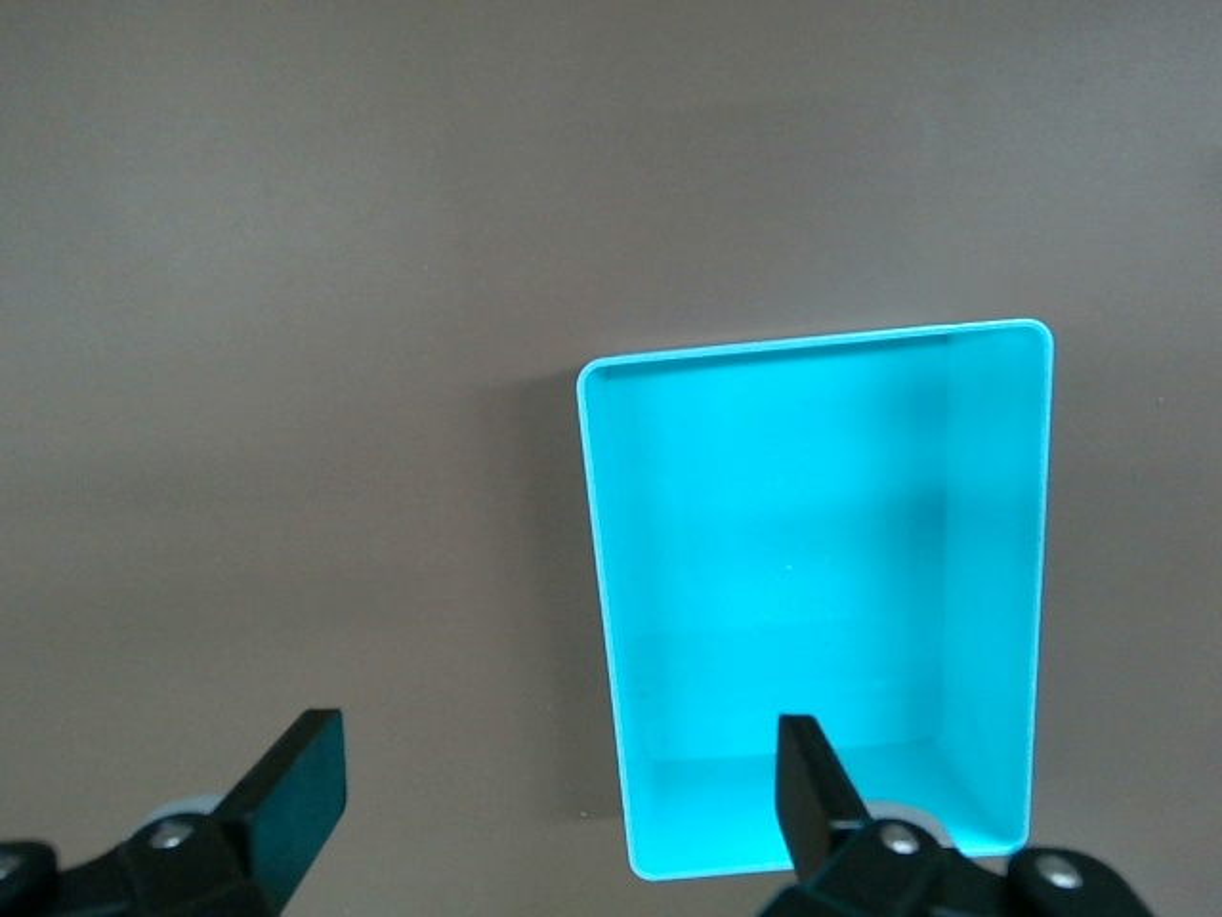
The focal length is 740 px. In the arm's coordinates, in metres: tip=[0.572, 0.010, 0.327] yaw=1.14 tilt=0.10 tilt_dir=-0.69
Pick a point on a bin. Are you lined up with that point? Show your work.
Bin: at (821, 595)
Where the gripper would land: (603, 465)
Error right in the image ≈ 0.146 m
Error up in the image ≈ -0.108 m
Image right, in the arm's axes = (cos(yaw), sin(yaw)) = (cos(1.14), sin(1.14)) = (0.418, 0.909)
Image up, in the arm's axes = (-sin(yaw), cos(yaw)) = (-0.909, 0.418)
Move = error right × image right + error up × image up = 0.146 × (0.418, 0.909) + (-0.108) × (-0.909, 0.418) = (0.159, 0.088) m
Goal = tip + move = (0.572, 0.010) + (0.159, 0.088) = (0.731, 0.098) m
Length of the move = √(0.159² + 0.088²) = 0.182 m
Lined up (within 0.02 m)? 0.182 ≥ 0.02, so no
